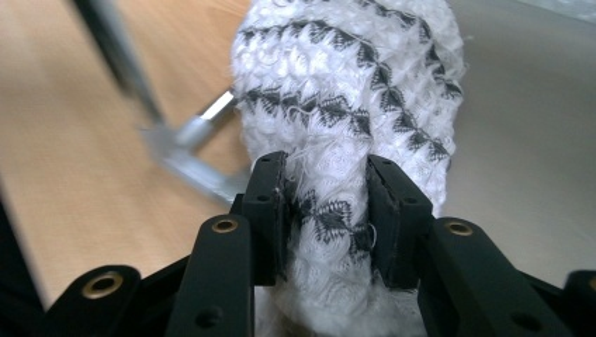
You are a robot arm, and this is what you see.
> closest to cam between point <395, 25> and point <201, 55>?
point <395, 25>
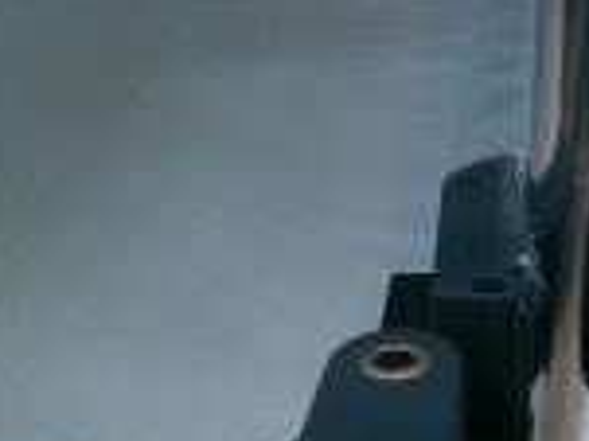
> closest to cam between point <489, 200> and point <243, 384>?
point <489, 200>
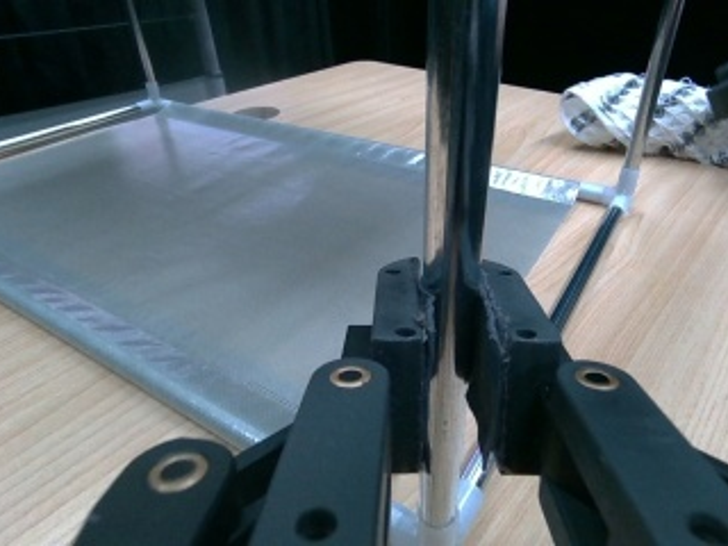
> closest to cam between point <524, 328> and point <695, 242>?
point <524, 328>
